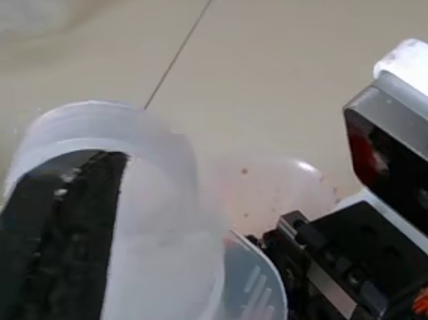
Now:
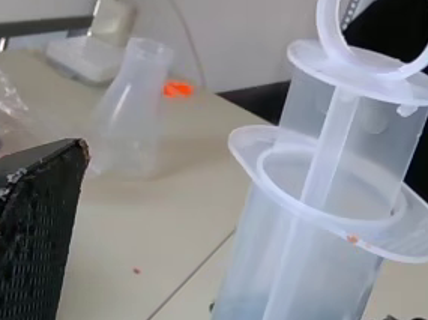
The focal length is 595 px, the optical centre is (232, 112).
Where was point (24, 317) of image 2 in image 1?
on the gripper
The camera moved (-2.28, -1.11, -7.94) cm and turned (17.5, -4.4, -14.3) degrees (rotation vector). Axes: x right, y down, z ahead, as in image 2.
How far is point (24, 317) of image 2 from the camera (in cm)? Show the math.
Match in image 1: it moves with the camera, so can't triangulate
Estimated depth ~ 7.3 cm
